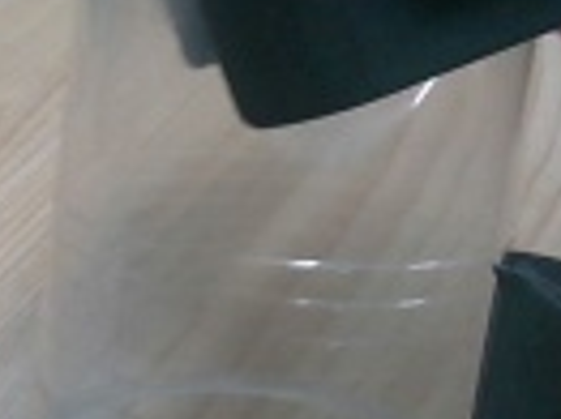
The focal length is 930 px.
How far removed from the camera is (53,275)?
23.1cm

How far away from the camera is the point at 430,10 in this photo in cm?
8.3

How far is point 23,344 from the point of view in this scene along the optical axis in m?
0.212

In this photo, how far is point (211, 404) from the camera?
0.689 feet

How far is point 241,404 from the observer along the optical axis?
0.212 meters

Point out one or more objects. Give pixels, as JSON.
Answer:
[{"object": "single cup", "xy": [276, 327]}]

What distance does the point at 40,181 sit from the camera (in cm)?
25.9

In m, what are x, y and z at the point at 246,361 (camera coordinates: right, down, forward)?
(-0.009, 0.036, 0.220)

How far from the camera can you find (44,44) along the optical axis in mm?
317

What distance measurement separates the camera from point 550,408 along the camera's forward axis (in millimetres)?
95

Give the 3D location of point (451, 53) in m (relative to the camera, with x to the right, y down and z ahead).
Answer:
(0.014, -0.013, 0.085)
